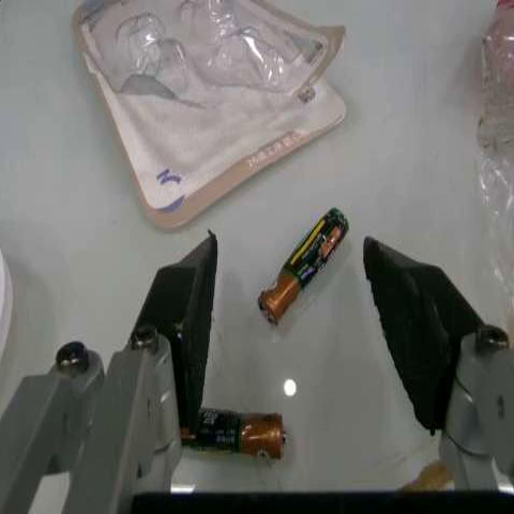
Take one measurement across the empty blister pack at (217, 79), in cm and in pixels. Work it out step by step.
True size ~ 12.1 cm
Endpoints: (113, 122), (344, 28)
Size in pixels = sqrt((344 - 113)**2 + (122 - 28)**2) = 249 px
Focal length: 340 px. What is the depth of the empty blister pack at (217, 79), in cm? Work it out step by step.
Depth = focal length * true size / size in pixels = 340 * 12.1 / 249 = 16.5 cm
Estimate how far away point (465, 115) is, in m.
0.16
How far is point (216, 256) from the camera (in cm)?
12.9
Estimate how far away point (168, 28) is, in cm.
21.6
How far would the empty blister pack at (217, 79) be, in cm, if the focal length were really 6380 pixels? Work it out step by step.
Depth = focal length * true size / size in pixels = 6380 * 12.1 / 249 = 310.0 cm
